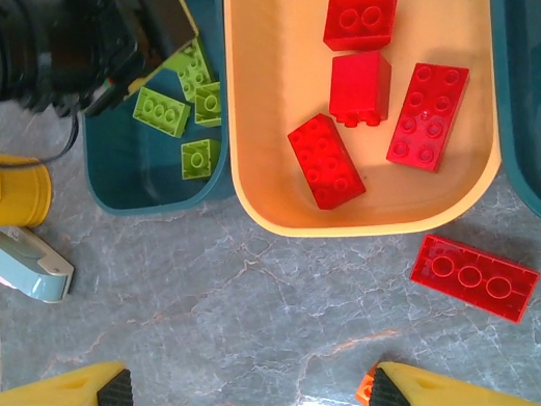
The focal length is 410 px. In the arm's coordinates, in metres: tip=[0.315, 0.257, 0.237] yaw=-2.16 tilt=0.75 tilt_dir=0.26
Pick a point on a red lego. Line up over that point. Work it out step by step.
Red lego: pixel (475, 277)
Where the gripper would land: (428, 287)
Offset right in the image ~ 0.025 m
Offset up in the image ~ 0.007 m
Image right, in the arm's axes = (cos(yaw), sin(yaw)) = (cos(-2.16), sin(-2.16)) = (-0.556, -0.831)
Image up, in the arm's axes = (-sin(yaw), cos(yaw)) = (0.831, -0.556)
Move = offset right * image right + offset up * image up = 0.025 * (-0.556, -0.831) + 0.007 * (0.831, -0.556) = (-0.008, -0.025) m
Goal = tip + move = (0.315, 0.257) + (-0.008, -0.025) = (0.307, 0.232) m
Length of the move = sqrt((-0.008)**2 + (-0.025)**2) = 0.026 m
Already lined up (within 0.02 m)? 0.026 >= 0.02, so no
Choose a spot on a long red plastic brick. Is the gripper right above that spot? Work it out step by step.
Long red plastic brick: pixel (435, 91)
Where the gripper would land: (428, 287)
Offset right in the image ~ 0.005 m
Offset up in the image ~ 0.122 m
Image right, in the arm's axes = (cos(yaw), sin(yaw)) = (cos(-2.16), sin(-2.16)) = (-0.556, -0.831)
Image up, in the arm's axes = (-sin(yaw), cos(yaw)) = (0.831, -0.556)
Move = offset right * image right + offset up * image up = 0.005 * (-0.556, -0.831) + 0.122 * (0.831, -0.556) = (0.099, -0.072) m
Goal = tip + move = (0.315, 0.257) + (0.099, -0.072) = (0.414, 0.185) m
Length of the move = sqrt(0.099**2 + (-0.072)**2) = 0.122 m
Lined up (within 0.02 m)? 0.122 >= 0.02, so no
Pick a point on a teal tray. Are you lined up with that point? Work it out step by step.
Teal tray: pixel (133, 159)
Where the gripper would land: (428, 287)
Offset right in the image ~ -0.281 m
Offset up in the image ~ 0.109 m
Image right, in the arm's axes = (cos(yaw), sin(yaw)) = (cos(-2.16), sin(-2.16)) = (-0.556, -0.831)
Image up, in the arm's axes = (-sin(yaw), cos(yaw)) = (0.831, -0.556)
Move = offset right * image right + offset up * image up = -0.281 * (-0.556, -0.831) + 0.109 * (0.831, -0.556) = (0.247, 0.173) m
Goal = tip + move = (0.315, 0.257) + (0.247, 0.173) = (0.562, 0.430) m
Length of the move = sqrt(0.247**2 + 0.173**2) = 0.302 m
Lined up (within 0.02 m)? 0.302 >= 0.02, so no
